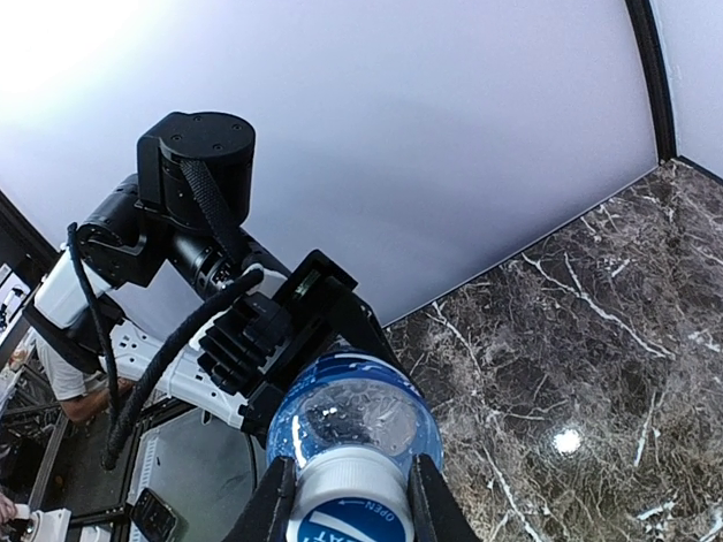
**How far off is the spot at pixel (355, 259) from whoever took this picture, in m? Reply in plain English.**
From where the picture was taken, the spot at pixel (355, 259) is about 0.612 meters away.

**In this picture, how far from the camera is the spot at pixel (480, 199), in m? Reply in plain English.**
Relative to the camera, the spot at pixel (480, 199) sits at a depth of 0.583 meters.

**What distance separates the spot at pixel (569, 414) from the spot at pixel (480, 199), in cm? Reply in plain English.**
Straight-line distance, the spot at pixel (569, 414) to the spot at pixel (480, 199): 34.2 centimeters.

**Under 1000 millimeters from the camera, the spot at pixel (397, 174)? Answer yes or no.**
yes

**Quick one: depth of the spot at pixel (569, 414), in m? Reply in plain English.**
The estimated depth of the spot at pixel (569, 414) from the camera is 0.377 meters.

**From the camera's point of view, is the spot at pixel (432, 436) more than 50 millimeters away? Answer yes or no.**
yes

